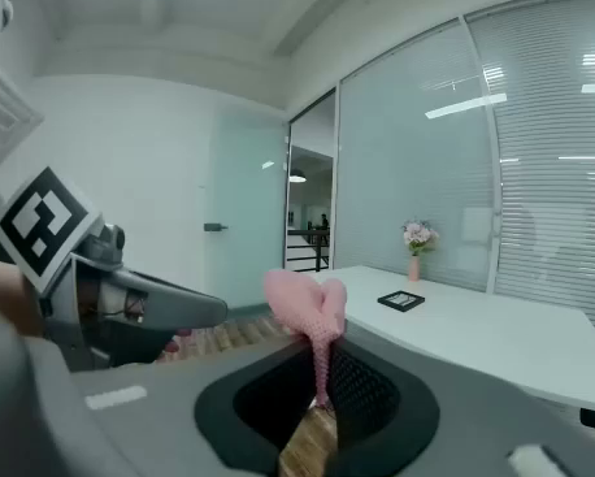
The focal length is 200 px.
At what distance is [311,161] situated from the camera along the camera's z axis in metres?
2.826

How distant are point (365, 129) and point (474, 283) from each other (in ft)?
3.947

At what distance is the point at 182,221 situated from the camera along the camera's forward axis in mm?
1817

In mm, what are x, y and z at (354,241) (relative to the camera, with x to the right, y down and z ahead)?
(407, 19, 1371)

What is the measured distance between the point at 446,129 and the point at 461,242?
1.959 ft

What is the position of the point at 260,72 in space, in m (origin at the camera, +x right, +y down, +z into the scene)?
(-0.541, -2.148, 2.098)

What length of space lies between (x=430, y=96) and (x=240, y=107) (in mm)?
1987

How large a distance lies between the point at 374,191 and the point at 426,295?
765mm

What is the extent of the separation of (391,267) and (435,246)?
307 mm

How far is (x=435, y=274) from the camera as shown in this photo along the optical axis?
2.813ft

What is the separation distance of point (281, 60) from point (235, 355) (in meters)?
3.342

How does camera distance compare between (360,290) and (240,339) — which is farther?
(240,339)

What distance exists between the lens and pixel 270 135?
87.23 inches

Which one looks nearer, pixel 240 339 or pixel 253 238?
pixel 240 339

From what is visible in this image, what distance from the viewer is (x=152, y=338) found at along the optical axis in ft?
0.466

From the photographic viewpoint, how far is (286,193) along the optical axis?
2362 mm

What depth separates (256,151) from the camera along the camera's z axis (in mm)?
2143

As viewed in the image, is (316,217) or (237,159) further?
(316,217)

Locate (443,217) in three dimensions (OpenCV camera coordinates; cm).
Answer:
(72.9, -10.5, 82.0)

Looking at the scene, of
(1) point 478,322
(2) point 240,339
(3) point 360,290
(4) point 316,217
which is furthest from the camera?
(4) point 316,217

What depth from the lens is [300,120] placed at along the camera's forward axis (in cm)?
224.7

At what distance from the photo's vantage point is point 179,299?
14.2 cm

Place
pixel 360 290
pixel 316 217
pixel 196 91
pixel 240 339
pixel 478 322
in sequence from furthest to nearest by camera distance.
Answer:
pixel 316 217, pixel 196 91, pixel 240 339, pixel 360 290, pixel 478 322
